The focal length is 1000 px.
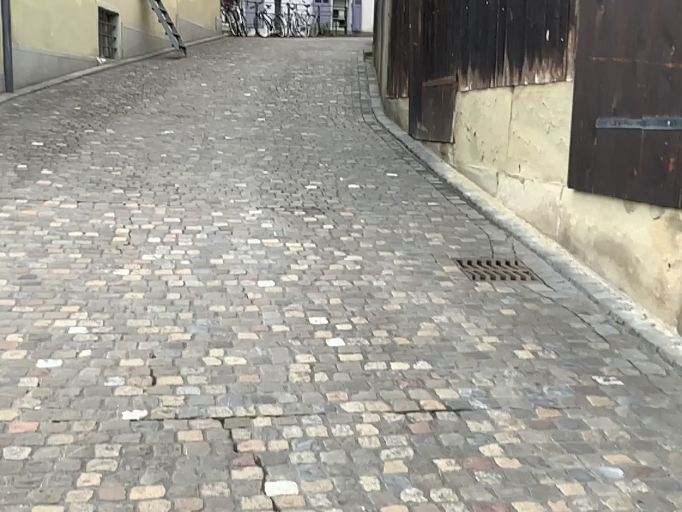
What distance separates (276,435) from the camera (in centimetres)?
338

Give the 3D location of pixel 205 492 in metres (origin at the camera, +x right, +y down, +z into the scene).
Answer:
(-0.40, 0.71, 2.95)

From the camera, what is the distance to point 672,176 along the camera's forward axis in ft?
14.8

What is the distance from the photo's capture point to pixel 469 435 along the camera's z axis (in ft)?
11.3

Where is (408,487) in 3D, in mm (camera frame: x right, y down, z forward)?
(205, 705, 3036)

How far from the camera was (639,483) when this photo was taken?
3134 millimetres

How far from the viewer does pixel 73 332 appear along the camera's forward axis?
431 cm

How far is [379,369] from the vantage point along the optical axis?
4.04 m

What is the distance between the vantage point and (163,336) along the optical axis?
431 cm

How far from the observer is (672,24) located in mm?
4550

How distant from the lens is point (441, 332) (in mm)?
4528

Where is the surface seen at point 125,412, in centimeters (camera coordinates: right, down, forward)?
(-77, 55, 351)
